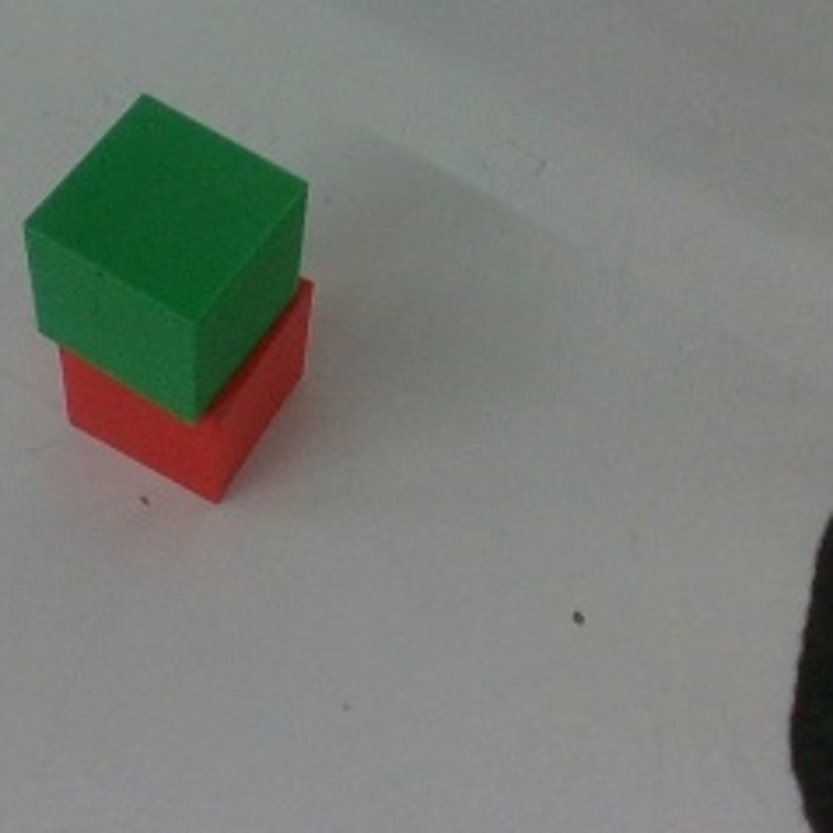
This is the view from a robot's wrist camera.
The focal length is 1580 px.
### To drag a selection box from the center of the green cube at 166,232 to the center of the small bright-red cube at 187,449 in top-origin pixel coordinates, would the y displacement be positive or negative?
Positive

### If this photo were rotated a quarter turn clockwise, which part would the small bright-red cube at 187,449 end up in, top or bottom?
Top

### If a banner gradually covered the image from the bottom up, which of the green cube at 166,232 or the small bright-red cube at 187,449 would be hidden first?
The small bright-red cube

